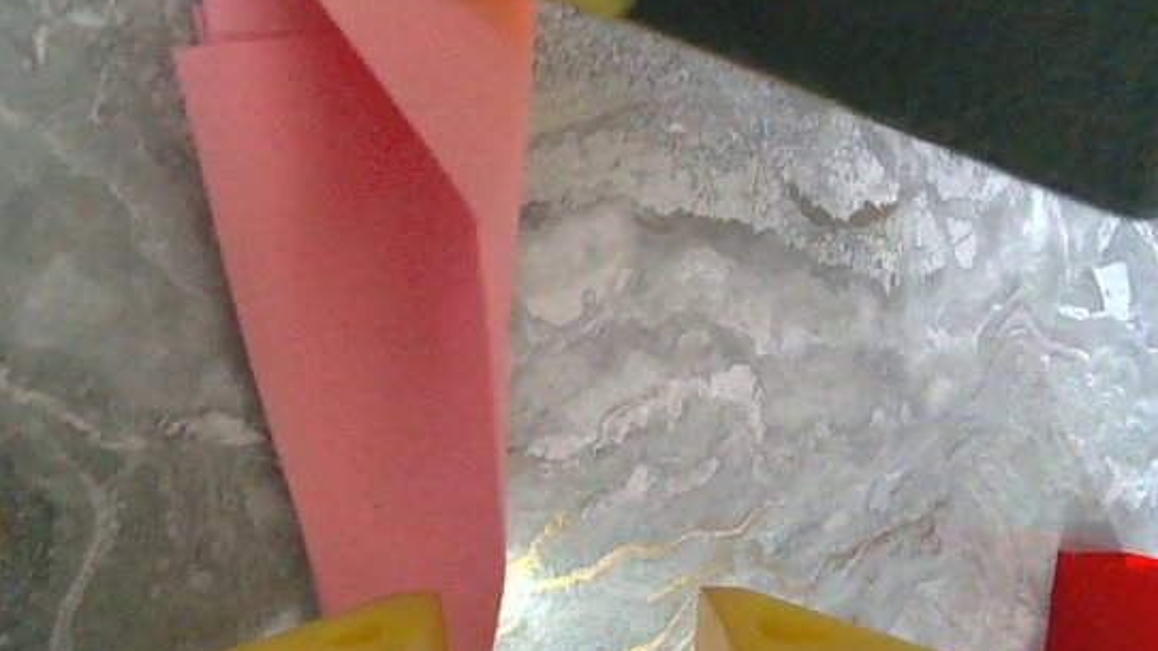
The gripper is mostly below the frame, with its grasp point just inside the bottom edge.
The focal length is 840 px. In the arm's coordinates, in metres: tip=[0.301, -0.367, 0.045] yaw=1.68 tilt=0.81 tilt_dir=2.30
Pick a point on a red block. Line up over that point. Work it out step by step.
Red block: at (1135, 620)
Where the gripper would land: (463, 589)
Gap right in the picture ≈ 0.220 m
Gap up in the picture ≈ -0.053 m
Picture right, in the arm's axes = (cos(yaw), sin(yaw)) = (cos(1.68), sin(1.68)) = (-0.109, 0.994)
Picture up, in the arm's axes = (-sin(yaw), cos(yaw)) = (-0.994, -0.109)
Move = gap right · picture right + gap up · picture up = 0.220 · (-0.109, 0.994) + (-0.053) · (-0.994, -0.109) = (0.029, 0.224) m
New position = tip + move = (0.301, -0.367) + (0.029, 0.224) = (0.330, -0.143) m
Length of the move = √(0.029² + 0.224²) = 0.226 m
Lined up before moving (within 0.02 m)? 0.226 ≥ 0.02, so no
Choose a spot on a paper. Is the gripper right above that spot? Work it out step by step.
Paper: at (357, 80)
Where the gripper would land: (463, 589)
Gap right in the picture ≈ -0.017 m
Gap up in the picture ≈ 0.062 m
Picture right, in the arm's axes = (cos(yaw), sin(yaw)) = (cos(1.68), sin(1.68)) = (-0.109, 0.994)
Picture up, in the arm's axes = (-sin(yaw), cos(yaw)) = (-0.994, -0.109)
Move = gap right · picture right + gap up · picture up = -0.017 · (-0.109, 0.994) + 0.062 · (-0.994, -0.109) = (-0.060, -0.024) m
New position = tip + move = (0.301, -0.367) + (-0.060, -0.024) = (0.241, -0.391) m
Length of the move = √((-0.060)² + (-0.024)²) = 0.065 m
Lined up (within 0.02 m)? 0.065 ≥ 0.02, so no
